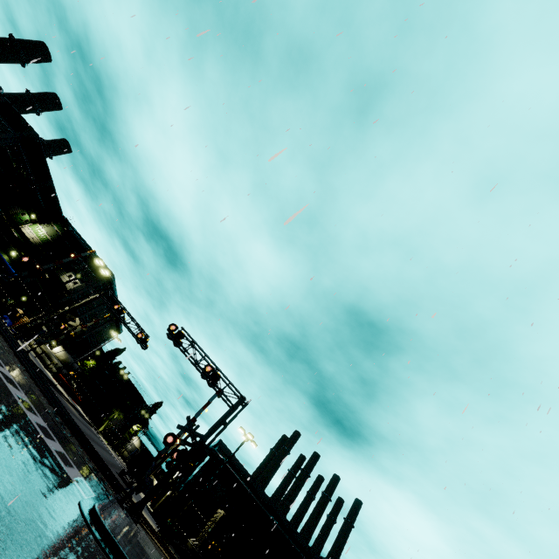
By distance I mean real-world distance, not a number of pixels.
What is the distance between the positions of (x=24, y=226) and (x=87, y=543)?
2335 inches

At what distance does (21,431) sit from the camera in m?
8.45

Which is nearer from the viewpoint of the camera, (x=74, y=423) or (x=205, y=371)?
(x=205, y=371)

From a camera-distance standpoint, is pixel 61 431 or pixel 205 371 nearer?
pixel 61 431

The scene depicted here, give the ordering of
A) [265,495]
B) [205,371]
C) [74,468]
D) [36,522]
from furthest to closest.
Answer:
[265,495]
[205,371]
[74,468]
[36,522]

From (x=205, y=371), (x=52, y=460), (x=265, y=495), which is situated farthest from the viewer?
(x=265, y=495)

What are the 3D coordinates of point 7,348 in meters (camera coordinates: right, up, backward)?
(-17.66, -4.45, -18.14)

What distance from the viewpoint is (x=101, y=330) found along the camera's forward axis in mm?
60906

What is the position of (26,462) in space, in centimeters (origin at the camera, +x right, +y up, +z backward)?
(-635, -460, -702)

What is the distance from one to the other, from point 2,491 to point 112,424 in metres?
86.7

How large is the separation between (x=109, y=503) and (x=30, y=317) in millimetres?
44014

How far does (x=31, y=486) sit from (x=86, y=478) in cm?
912

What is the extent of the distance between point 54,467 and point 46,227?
182 ft

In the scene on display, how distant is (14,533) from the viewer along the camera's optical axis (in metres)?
4.32

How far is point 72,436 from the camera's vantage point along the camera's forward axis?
17.2 meters

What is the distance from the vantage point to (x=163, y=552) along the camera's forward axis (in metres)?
17.0

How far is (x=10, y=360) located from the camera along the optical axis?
1683 cm

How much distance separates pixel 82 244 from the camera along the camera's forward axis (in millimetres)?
48938

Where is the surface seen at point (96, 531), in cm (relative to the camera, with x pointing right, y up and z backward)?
(-533, -735, -815)

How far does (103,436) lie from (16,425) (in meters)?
82.9

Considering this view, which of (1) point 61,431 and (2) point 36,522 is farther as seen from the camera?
(1) point 61,431

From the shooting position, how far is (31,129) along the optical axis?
132 feet

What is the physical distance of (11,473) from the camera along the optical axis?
5.73 meters
